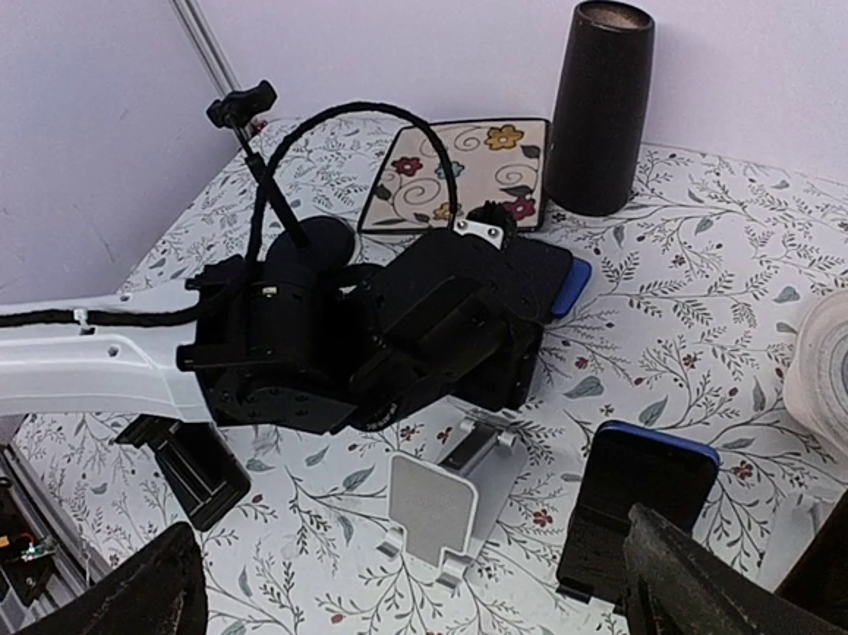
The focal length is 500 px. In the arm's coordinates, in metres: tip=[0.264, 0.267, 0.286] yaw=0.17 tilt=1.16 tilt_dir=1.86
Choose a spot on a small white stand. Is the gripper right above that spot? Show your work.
Small white stand: at (445, 505)
Going straight down, the gripper lands at: (518, 616)
Error right in the picture ≈ -0.034 m
Error up in the picture ≈ 0.072 m
Picture right, in the arm's axes = (cos(yaw), sin(yaw)) = (cos(0.17), sin(0.17)) = (0.986, 0.169)
Picture up, in the arm's axes = (-sin(yaw), cos(yaw)) = (-0.169, 0.986)
Move = error right × picture right + error up × picture up = -0.034 × (0.986, 0.169) + 0.072 × (-0.169, 0.986) = (-0.046, 0.065) m
Target = tip + move = (0.264, 0.267) + (-0.046, 0.065) = (0.218, 0.332) m
Length of the move = √((-0.046)² + 0.065²) = 0.080 m
Lined up (within 0.02 m)? 0.080 ≥ 0.02, so no
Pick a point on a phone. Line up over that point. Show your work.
Phone: at (661, 471)
Going straight down, the gripper lands at: (518, 616)
Error right in the picture ≈ 0.091 m
Error up in the picture ≈ 0.055 m
Picture right, in the arm's axes = (cos(yaw), sin(yaw)) = (cos(0.17), sin(0.17)) = (0.986, 0.169)
Picture up, in the arm's axes = (-sin(yaw), cos(yaw)) = (-0.169, 0.986)
Move = error right × picture right + error up × picture up = 0.091 × (0.986, 0.169) + 0.055 × (-0.169, 0.986) = (0.080, 0.070) m
Target = tip + move = (0.264, 0.267) + (0.080, 0.070) = (0.344, 0.337) m
Length of the move = √(0.080² + 0.070²) = 0.106 m
Lined up before the move (within 0.02 m)? 0.106 ≥ 0.02, so no
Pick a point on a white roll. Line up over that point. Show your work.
White roll: at (831, 376)
Going straight down, the gripper lands at: (518, 616)
Error right in the picture ≈ 0.295 m
Error up in the picture ≈ 0.126 m
Picture right, in the arm's axes = (cos(yaw), sin(yaw)) = (cos(0.17), sin(0.17)) = (0.986, 0.169)
Picture up, in the arm's axes = (-sin(yaw), cos(yaw)) = (-0.169, 0.986)
Move = error right × picture right + error up × picture up = 0.295 × (0.986, 0.169) + 0.126 × (-0.169, 0.986) = (0.270, 0.174) m
Target = tip + move = (0.264, 0.267) + (0.270, 0.174) = (0.534, 0.441) m
Length of the move = √(0.270² + 0.174²) = 0.321 m
Lined up before the move (within 0.02 m)? 0.321 ≥ 0.02, so no
